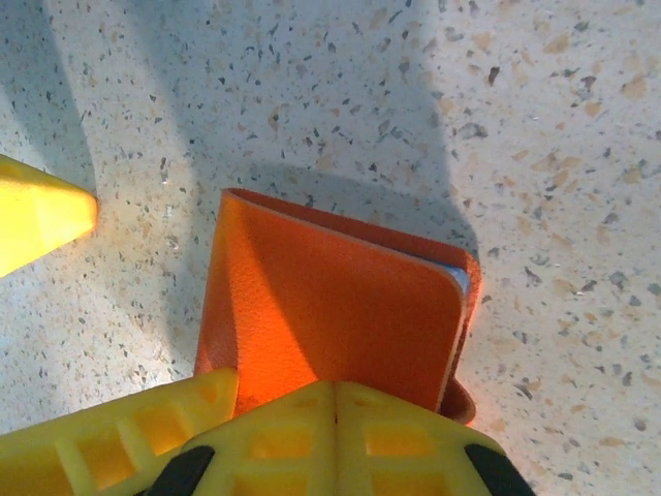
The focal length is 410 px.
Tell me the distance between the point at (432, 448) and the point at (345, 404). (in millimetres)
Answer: The direct distance between the point at (432, 448) and the point at (345, 404) works out to 19 millimetres.
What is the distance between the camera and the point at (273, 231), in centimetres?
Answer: The distance from the camera to the point at (273, 231) is 10 centimetres.
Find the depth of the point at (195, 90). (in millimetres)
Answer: The point at (195, 90) has a depth from the camera of 125 millimetres.
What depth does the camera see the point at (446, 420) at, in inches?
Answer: In camera coordinates, the point at (446, 420) has a depth of 3 inches.
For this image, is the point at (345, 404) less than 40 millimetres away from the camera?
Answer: no
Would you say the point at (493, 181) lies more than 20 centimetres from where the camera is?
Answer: no
